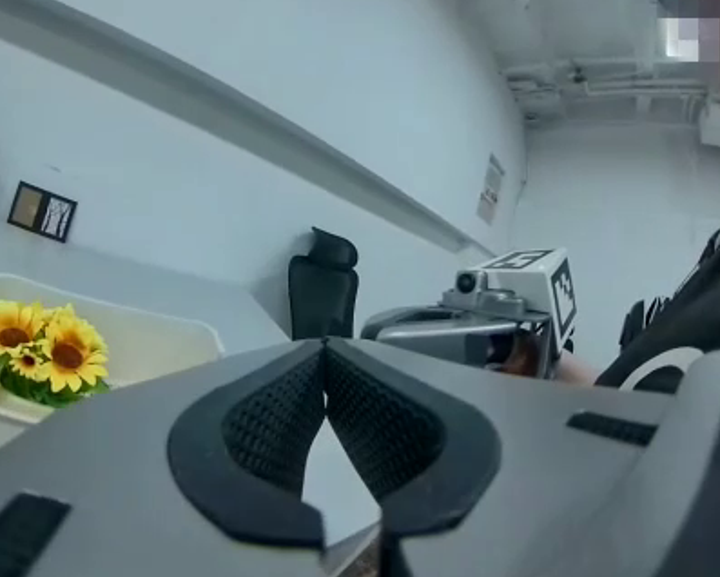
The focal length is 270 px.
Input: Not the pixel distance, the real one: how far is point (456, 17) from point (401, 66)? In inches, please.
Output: roughly 31.9 in
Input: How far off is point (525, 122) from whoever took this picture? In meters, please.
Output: roughly 2.354 m
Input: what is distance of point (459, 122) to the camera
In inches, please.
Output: roughly 61.2 in
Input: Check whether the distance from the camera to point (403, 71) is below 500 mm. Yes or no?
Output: no
